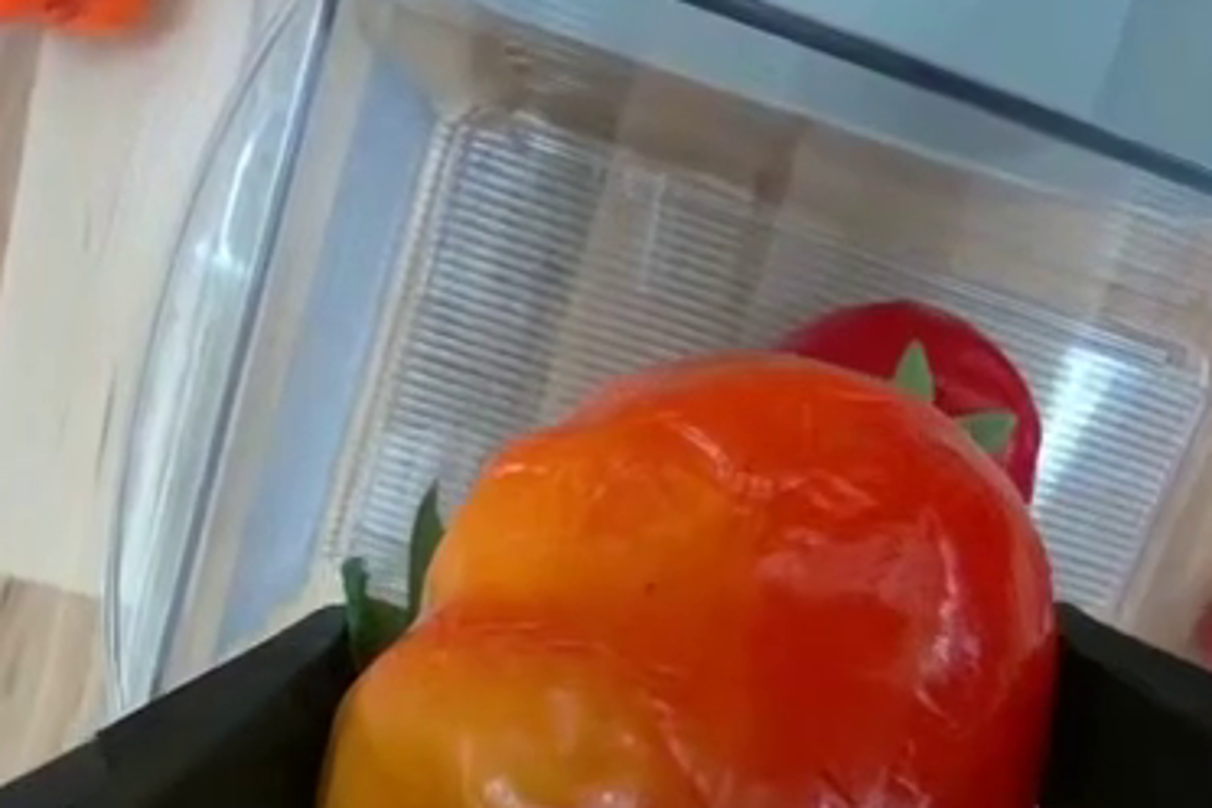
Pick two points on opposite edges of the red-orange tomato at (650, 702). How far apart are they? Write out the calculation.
Real span ~ 5.8 cm
Edge pixels: (343, 702), (1050, 702)
Apparent span = 1050 - 343 = 707 px
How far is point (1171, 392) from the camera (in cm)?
27.6
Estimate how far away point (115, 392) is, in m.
0.256
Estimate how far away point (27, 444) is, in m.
0.257
